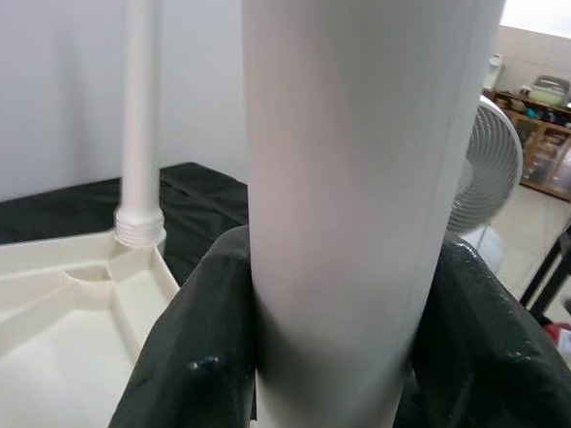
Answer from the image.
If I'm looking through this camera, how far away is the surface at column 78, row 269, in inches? 15
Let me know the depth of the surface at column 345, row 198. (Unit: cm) 5
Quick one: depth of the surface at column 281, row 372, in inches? 3
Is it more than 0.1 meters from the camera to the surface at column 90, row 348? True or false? true
